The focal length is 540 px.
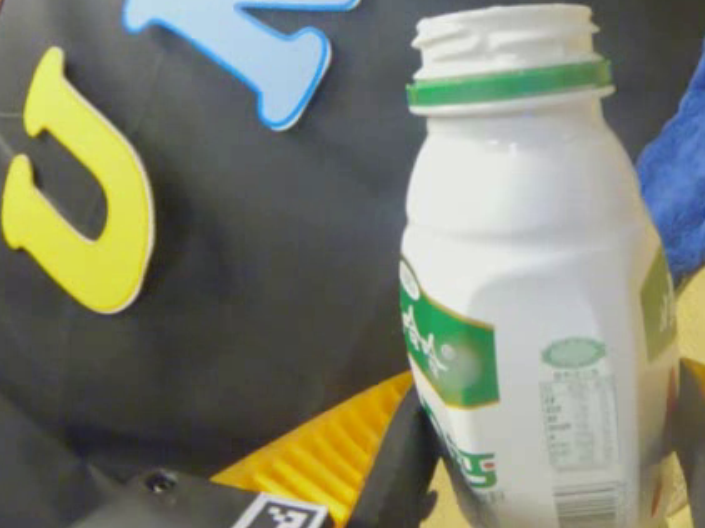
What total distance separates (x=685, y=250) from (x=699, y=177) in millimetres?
68

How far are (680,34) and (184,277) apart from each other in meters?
0.671

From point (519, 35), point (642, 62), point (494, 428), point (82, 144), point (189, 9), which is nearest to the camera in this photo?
point (519, 35)

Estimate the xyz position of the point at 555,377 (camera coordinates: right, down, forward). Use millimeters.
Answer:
(34, 24, 88)

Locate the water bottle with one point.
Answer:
(539,298)

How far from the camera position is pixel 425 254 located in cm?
9.5

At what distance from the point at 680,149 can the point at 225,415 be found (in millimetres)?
699

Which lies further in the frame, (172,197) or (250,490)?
(172,197)

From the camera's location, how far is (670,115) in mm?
452

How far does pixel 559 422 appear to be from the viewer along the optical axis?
0.092 metres

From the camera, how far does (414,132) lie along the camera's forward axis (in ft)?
1.729

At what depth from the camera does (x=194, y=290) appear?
67.9 centimetres

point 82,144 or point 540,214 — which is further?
point 82,144

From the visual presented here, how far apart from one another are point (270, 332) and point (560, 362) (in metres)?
0.601

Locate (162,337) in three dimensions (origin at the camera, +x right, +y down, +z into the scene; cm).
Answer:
(-27.5, 12.8, 72.5)

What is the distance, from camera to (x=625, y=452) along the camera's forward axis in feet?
0.307

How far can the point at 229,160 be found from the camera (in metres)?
0.602

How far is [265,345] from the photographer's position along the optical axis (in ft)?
2.219
